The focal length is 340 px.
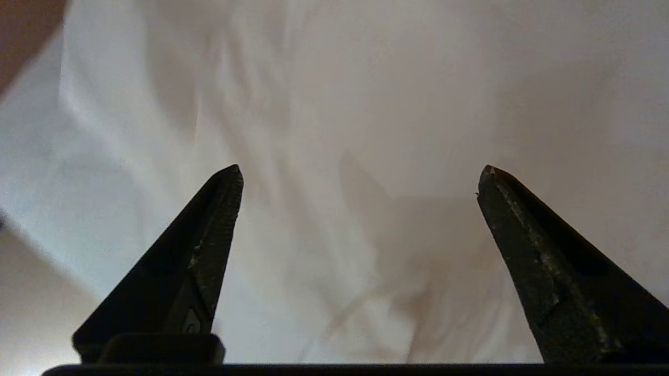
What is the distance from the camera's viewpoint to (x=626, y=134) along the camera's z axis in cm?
24.4

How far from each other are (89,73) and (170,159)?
148mm

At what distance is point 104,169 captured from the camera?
59.0cm

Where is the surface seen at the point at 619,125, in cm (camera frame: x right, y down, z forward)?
(20.7, -4.7, 24.5)

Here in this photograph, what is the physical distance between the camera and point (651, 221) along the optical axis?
0.838 ft

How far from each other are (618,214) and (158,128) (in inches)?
16.11

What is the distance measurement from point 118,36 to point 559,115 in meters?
0.402

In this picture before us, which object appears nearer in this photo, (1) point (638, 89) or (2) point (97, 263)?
(1) point (638, 89)

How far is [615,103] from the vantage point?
0.803 feet

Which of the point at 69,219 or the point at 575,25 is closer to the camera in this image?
the point at 575,25

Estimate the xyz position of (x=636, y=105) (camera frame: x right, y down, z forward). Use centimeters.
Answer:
(21.8, -6.1, 24.3)

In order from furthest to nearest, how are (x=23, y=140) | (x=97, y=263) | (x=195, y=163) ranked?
(x=23, y=140)
(x=97, y=263)
(x=195, y=163)

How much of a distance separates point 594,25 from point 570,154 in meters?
0.099

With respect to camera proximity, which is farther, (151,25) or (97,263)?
(97,263)

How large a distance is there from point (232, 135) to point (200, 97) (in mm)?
66

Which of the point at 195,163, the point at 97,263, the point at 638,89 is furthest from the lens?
the point at 97,263

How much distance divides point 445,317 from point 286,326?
0.218 metres

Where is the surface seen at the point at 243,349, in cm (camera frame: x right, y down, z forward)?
(-10.9, 19.0, 40.1)

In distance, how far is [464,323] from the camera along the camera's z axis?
0.235m

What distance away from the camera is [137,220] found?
52.4 centimetres

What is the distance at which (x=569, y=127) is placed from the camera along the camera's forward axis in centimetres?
24.5

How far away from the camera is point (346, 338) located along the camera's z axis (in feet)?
1.188

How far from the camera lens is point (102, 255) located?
0.524 m
